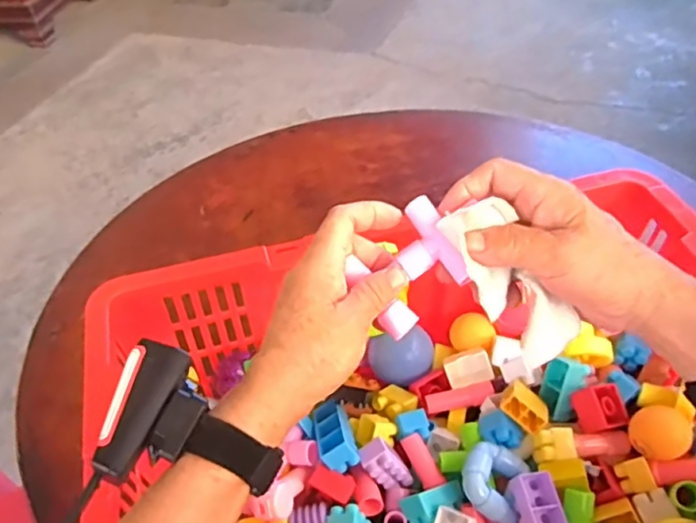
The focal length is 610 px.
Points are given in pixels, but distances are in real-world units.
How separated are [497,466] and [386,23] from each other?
2050 millimetres

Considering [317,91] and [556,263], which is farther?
[317,91]

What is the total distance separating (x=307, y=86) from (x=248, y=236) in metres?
1.326

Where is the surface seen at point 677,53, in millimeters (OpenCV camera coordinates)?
(958, -596, 1976)

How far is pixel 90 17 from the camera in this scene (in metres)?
2.419

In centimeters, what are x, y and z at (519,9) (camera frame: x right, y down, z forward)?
(57.2, -84.4, 226.8)

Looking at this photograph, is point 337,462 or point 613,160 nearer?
point 337,462

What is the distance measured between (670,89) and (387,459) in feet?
5.785

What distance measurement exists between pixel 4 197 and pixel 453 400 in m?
1.581

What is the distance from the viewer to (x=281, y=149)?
2.950ft

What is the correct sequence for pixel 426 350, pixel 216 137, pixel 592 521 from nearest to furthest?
1. pixel 592 521
2. pixel 426 350
3. pixel 216 137

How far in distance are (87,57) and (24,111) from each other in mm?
354

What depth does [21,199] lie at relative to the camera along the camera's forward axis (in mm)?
1638

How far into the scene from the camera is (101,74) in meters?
2.121

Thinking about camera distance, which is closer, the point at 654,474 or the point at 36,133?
the point at 654,474

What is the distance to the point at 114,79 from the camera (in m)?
2.091

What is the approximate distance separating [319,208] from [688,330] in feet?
1.714

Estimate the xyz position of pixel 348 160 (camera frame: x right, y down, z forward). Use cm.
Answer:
(-0.4, -13.3, 86.2)

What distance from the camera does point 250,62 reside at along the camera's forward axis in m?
2.070

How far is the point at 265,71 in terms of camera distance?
203.5cm

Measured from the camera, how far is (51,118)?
1.951 m

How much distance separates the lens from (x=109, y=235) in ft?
2.522

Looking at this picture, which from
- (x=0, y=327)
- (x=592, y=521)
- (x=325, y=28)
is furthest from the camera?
(x=325, y=28)
